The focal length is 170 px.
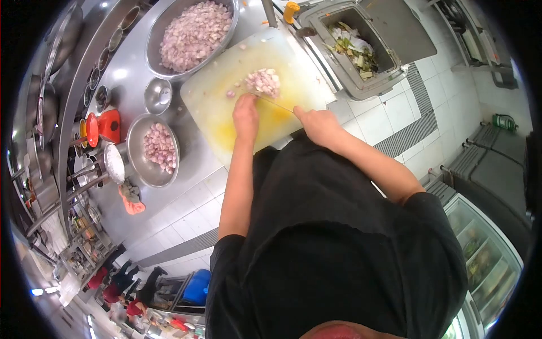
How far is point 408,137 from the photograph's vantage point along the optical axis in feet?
4.29

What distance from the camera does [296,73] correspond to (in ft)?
1.53

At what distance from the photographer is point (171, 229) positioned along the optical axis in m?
2.04

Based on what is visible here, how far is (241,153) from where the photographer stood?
18.11 inches

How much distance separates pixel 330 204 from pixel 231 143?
1.404 feet

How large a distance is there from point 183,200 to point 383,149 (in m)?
2.18

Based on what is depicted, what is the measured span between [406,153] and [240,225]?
1763mm

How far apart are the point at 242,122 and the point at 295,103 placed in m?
0.17

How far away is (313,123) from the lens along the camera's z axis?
0.39 m

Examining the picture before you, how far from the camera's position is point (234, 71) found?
46.7cm

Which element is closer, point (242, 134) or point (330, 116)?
point (330, 116)

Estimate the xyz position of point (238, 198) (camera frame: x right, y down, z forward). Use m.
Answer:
(-0.082, 0.058, 0.420)

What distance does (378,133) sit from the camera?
1.32 meters

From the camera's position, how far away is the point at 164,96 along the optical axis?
53.5cm

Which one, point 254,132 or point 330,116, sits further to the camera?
point 254,132

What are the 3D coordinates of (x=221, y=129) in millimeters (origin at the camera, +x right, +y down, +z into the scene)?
(-168, -152, 544)

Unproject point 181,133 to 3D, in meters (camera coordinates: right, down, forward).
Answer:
(-0.356, -0.163, 0.607)

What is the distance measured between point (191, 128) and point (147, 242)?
2.96m

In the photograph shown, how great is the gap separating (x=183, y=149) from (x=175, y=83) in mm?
267

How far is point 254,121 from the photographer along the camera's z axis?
0.46 m
